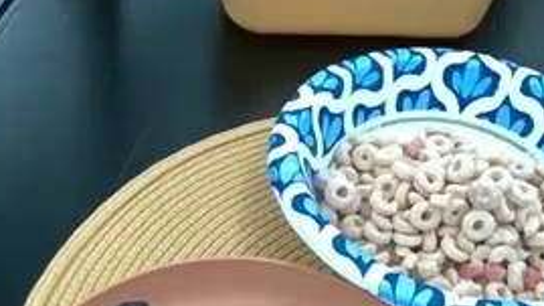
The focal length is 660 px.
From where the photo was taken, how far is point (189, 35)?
0.458 m

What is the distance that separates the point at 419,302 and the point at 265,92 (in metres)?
0.202

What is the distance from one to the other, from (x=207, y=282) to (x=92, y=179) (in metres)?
0.106

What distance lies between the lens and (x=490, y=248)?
30.0cm

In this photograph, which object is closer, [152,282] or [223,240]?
[152,282]

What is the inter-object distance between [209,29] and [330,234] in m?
0.238

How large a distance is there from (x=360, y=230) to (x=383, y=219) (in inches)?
0.45

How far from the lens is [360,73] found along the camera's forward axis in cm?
36.0

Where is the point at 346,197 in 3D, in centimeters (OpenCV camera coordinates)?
(3.5, 2.1, 31.2)

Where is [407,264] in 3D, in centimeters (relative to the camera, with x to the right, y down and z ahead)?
(6.1, 5.1, 29.8)

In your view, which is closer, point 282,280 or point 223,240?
point 282,280

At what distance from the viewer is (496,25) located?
493mm

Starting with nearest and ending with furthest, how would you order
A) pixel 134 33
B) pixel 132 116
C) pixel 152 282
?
1. pixel 152 282
2. pixel 132 116
3. pixel 134 33

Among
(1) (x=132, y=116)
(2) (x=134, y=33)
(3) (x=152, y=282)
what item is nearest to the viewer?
(3) (x=152, y=282)

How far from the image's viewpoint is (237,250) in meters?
0.317

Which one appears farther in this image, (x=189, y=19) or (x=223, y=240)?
(x=189, y=19)

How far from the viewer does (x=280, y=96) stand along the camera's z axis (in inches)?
16.27

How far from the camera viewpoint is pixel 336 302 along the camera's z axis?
0.906 ft

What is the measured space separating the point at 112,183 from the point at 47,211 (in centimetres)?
3.7

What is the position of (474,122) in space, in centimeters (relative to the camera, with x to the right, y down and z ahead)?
(11.2, -1.6, 37.2)

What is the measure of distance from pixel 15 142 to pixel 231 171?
125mm

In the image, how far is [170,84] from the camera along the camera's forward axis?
41.6cm

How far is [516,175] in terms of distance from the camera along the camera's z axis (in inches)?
13.16
